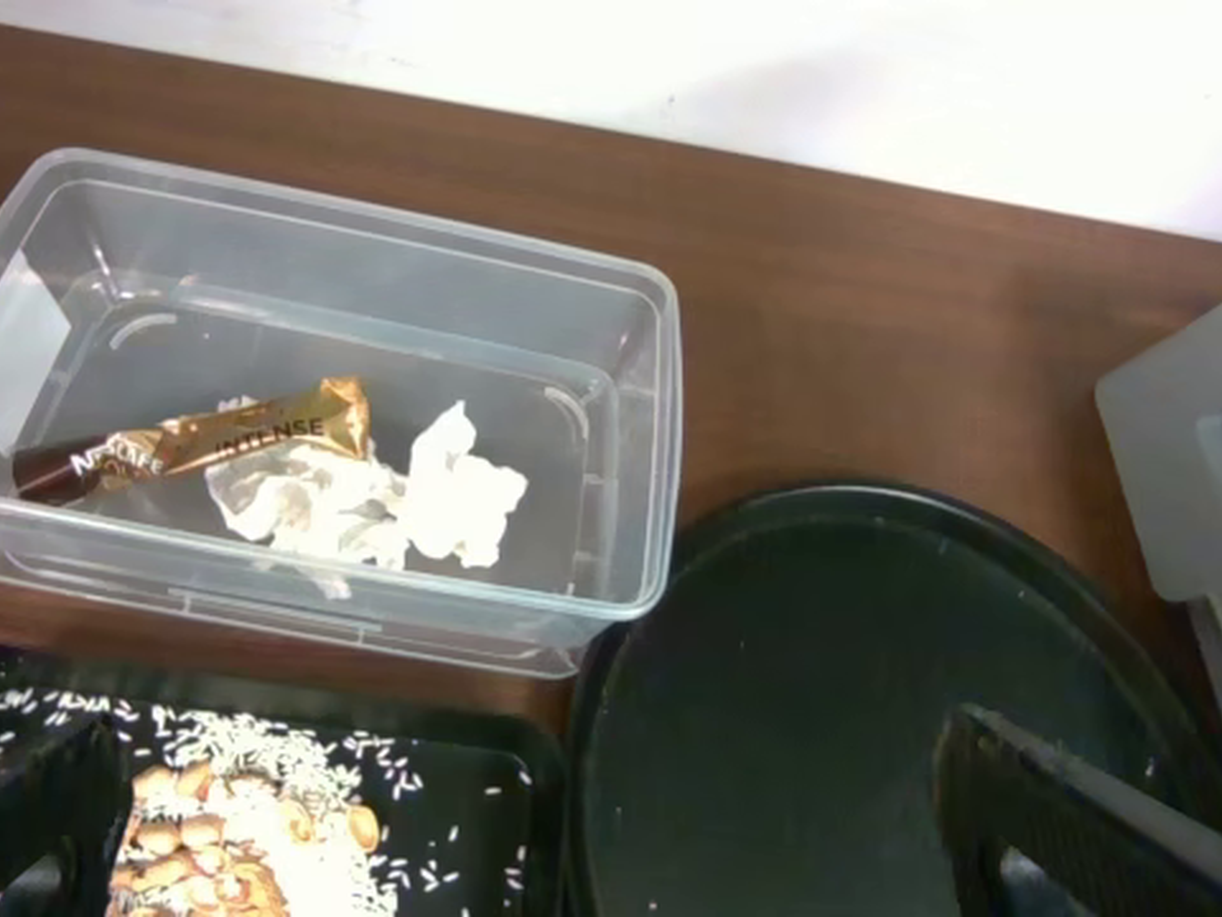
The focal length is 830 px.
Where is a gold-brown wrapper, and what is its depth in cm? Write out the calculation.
Pixel: (230, 436)
Edges: (15, 466), (368, 415)
Size in pixels = √((368 − 15)² + (466 − 415)²) = 357 px
Physical size ≈ 16.4 cm
Distance = focal length × physical size ÷ size in pixels = 830 × 16.4 ÷ 357 = 38.1 cm
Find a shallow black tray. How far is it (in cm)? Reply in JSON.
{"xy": [482, 762], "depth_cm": 39.2}
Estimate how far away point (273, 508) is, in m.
0.395
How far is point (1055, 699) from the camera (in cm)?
45.7
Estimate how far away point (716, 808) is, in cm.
40.1
